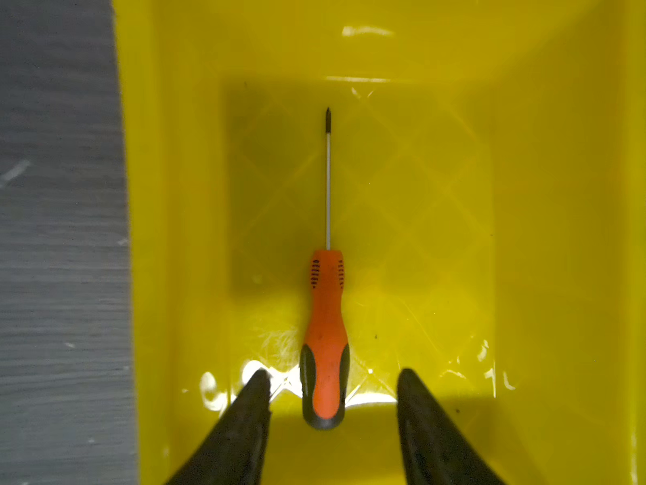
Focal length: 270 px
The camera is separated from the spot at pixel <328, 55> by 123 mm.
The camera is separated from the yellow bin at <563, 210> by 111 mm.
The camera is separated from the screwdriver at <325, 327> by 120 mm.
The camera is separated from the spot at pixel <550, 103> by 111 mm.
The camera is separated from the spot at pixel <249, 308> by 143 mm.
